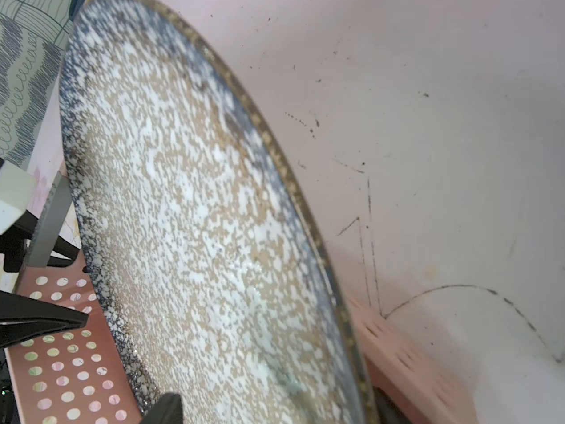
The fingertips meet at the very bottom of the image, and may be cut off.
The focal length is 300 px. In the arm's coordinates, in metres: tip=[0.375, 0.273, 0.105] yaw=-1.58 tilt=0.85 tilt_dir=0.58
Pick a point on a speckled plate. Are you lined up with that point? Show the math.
Speckled plate: pixel (208, 261)
Where the gripper would land if lowered vertically: (301, 392)
Gap right in the image ≈ -0.034 m
Gap up in the image ≈ 0.048 m
Image right, in the arm's axes = (cos(yaw), sin(yaw)) = (cos(-1.58), sin(-1.58)) = (-0.009, -1.000)
Image up, in the arm's axes = (-sin(yaw), cos(yaw)) = (1.000, -0.009)
Move = gap right × image right + gap up × image up = -0.034 × (-0.009, -1.000) + 0.048 × (1.000, -0.009) = (0.048, 0.034) m
Goal = tip + move = (0.375, 0.273) + (0.048, 0.034) = (0.423, 0.307) m
Length of the move = √(0.048² + 0.034²) = 0.059 m
Lined up (within 0.02 m)? 0.059 ≥ 0.02, so no
